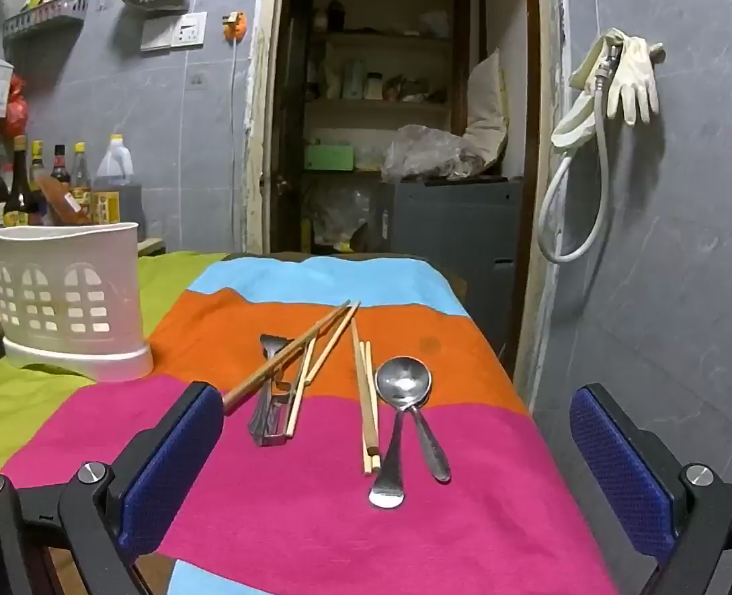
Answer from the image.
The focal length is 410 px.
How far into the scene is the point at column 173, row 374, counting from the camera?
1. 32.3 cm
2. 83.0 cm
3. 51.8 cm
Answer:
1
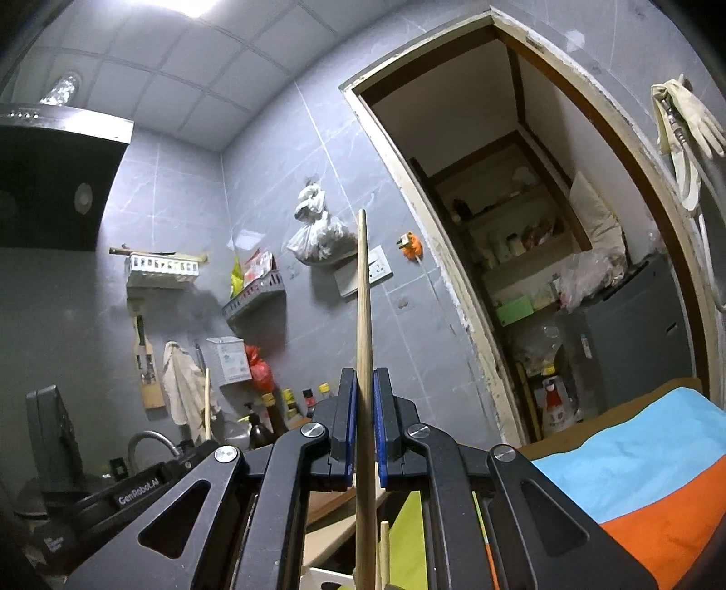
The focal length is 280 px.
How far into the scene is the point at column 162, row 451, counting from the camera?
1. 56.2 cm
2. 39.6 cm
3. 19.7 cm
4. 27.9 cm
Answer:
1
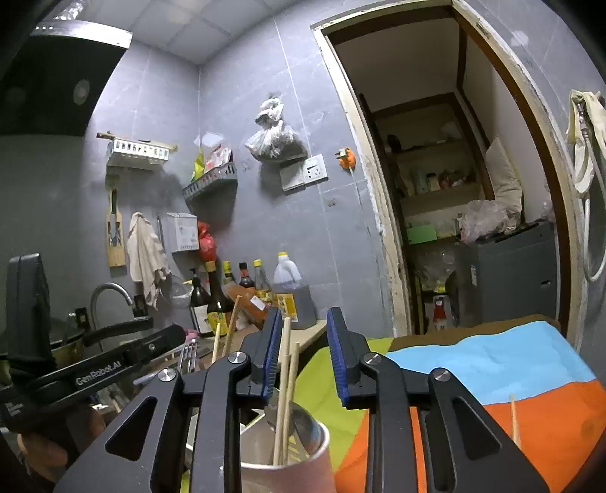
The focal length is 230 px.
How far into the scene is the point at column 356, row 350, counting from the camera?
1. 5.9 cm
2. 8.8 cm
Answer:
2
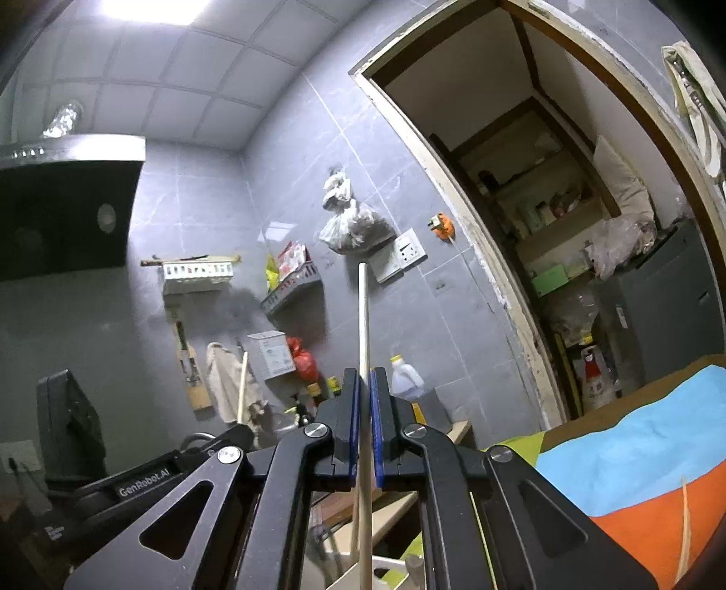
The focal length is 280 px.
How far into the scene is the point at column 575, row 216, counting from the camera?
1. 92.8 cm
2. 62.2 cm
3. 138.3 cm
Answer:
3
